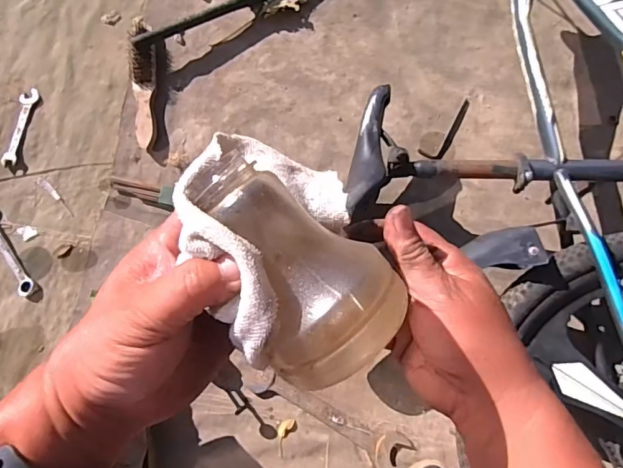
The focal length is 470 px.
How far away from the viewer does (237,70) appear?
2.821 feet

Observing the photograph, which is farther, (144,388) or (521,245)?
(521,245)

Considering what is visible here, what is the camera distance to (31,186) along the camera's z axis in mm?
808

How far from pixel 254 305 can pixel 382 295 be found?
0.205 feet

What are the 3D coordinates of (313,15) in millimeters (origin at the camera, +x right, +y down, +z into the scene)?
(5, -422, 879)

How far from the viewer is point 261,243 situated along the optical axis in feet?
0.73

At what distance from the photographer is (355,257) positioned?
0.23 metres

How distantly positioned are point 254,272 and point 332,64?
739 millimetres

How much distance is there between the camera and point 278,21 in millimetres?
871

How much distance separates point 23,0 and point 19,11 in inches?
0.94

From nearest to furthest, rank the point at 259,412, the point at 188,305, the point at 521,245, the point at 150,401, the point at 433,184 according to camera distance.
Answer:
the point at 188,305
the point at 150,401
the point at 521,245
the point at 259,412
the point at 433,184

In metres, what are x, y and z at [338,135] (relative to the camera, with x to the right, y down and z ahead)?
(0.050, -0.180, 0.843)

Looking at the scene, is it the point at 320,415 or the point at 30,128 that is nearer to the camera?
the point at 320,415

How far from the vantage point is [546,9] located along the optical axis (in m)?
0.91

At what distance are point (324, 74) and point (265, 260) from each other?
708mm

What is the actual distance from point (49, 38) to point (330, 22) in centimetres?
54.1

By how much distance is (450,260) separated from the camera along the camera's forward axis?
0.985 ft

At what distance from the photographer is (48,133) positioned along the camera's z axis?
82.5 centimetres

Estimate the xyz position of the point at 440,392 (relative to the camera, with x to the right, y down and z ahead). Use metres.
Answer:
(0.078, 0.096, 0.293)

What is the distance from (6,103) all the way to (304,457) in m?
0.81

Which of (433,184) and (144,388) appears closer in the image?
(144,388)

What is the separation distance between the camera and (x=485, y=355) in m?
0.27

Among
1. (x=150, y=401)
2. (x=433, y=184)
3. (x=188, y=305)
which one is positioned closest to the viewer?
(x=188, y=305)
